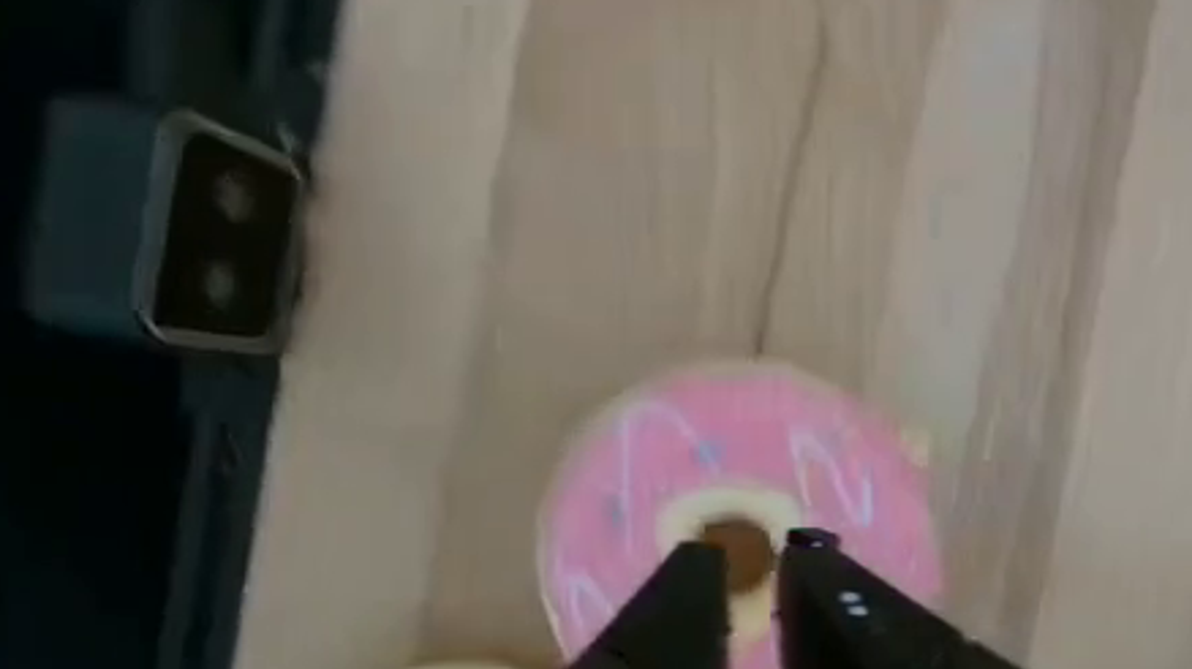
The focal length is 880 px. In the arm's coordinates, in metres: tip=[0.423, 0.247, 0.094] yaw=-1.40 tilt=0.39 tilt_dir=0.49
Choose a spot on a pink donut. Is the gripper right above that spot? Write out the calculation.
Pink donut: at (725, 431)
Where the gripper would land: (760, 517)
Gap right in the picture: about -0.006 m
Gap up in the picture: about 0.015 m
Picture right, in the arm's axes = (cos(yaw), sin(yaw)) = (cos(-1.40), sin(-1.40)) = (0.170, -0.985)
Picture up, in the arm's axes = (-sin(yaw), cos(yaw)) = (0.985, 0.170)
Move = gap right * picture right + gap up * picture up = -0.006 * (0.170, -0.985) + 0.015 * (0.985, 0.170) = (0.014, 0.008) m
Target = tip + move = (0.423, 0.247) + (0.014, 0.008) = (0.437, 0.255) m
Length of the move = sqrt(0.014^2 + 0.008^2) = 0.016 m
Lined up (within 0.02 m)? 0.016 < 0.02, so yes
